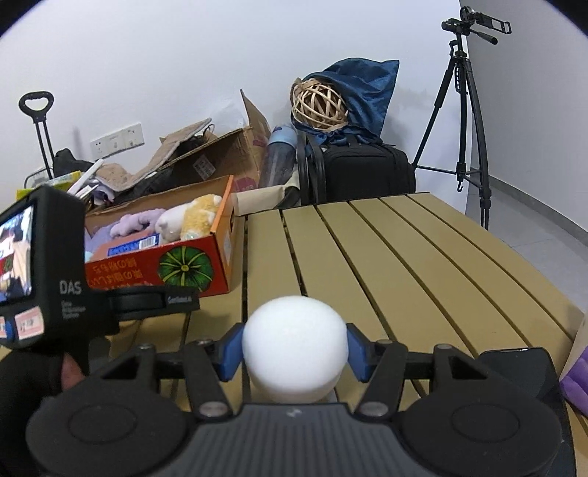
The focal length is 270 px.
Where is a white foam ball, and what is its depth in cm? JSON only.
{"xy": [294, 345], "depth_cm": 10.7}
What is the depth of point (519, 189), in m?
1.56
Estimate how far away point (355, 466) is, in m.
0.04
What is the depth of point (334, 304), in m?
0.25
